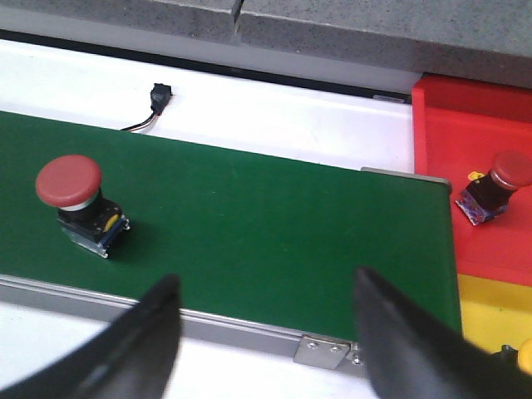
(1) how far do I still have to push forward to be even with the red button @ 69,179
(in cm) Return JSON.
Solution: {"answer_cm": 13.7}
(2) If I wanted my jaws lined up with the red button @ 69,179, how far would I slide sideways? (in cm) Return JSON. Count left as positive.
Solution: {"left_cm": 12.1}
